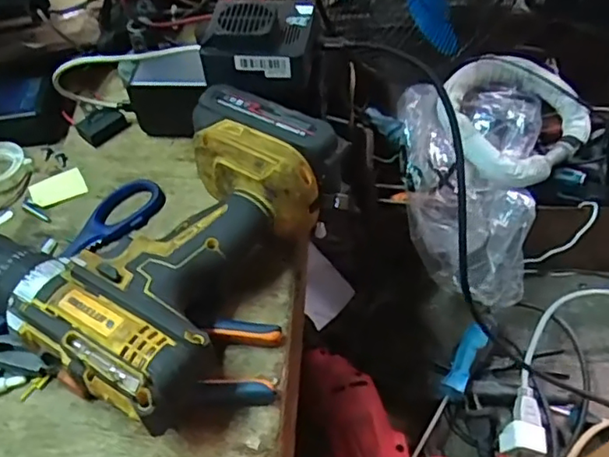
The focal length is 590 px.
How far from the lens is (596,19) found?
641 mm

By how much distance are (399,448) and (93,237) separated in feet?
1.238

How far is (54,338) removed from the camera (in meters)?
0.316

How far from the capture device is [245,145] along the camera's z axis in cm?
38.2

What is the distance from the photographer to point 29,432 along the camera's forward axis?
1.136ft

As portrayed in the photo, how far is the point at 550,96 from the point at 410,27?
0.225 meters

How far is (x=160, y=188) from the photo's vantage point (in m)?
0.465

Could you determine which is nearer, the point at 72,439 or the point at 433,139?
the point at 72,439

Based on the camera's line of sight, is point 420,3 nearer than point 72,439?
No

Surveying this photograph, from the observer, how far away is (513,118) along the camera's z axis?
2.386 ft

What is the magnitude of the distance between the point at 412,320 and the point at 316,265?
13.4 centimetres

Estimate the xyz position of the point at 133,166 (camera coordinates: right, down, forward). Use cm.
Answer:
(-14.0, -5.1, 48.3)

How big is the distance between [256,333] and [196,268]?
55 mm

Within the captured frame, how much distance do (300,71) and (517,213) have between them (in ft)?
1.183

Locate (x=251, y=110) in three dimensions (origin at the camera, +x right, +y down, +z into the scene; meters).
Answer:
(-0.037, -0.081, 0.407)

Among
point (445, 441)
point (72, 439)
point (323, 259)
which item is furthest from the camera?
point (323, 259)

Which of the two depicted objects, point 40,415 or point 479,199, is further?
point 479,199

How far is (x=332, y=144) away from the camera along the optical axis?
1.260 feet

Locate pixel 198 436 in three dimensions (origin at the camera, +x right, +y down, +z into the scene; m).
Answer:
(-0.062, 0.121, 0.343)

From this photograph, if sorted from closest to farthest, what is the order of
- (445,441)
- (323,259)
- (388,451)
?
(388,451) < (445,441) < (323,259)

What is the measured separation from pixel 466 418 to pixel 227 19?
0.476 metres

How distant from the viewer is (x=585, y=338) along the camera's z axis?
72.3 cm

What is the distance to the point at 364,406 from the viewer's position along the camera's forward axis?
61.0 cm
